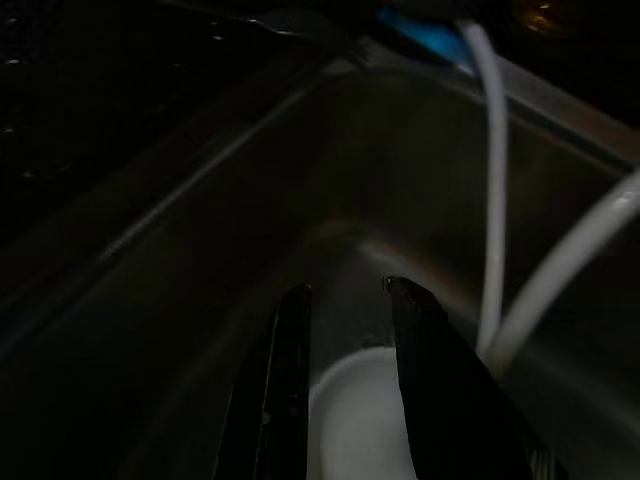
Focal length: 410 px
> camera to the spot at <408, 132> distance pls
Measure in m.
0.265 metres
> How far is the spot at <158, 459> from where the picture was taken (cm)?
26.3 centimetres
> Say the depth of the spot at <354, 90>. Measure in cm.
23.4 centimetres
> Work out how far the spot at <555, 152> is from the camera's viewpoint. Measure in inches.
9.2 inches
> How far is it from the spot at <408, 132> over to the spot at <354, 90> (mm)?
51 millimetres
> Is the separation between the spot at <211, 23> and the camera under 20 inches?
yes
